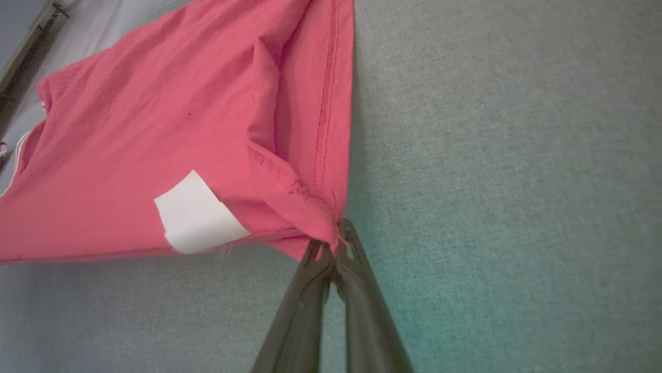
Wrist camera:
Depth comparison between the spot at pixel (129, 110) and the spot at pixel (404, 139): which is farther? the spot at pixel (129, 110)
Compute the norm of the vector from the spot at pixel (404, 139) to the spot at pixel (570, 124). 0.084 metres
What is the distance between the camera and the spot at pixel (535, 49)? 0.144 metres
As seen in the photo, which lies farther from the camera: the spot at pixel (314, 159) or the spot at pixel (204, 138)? the spot at pixel (204, 138)
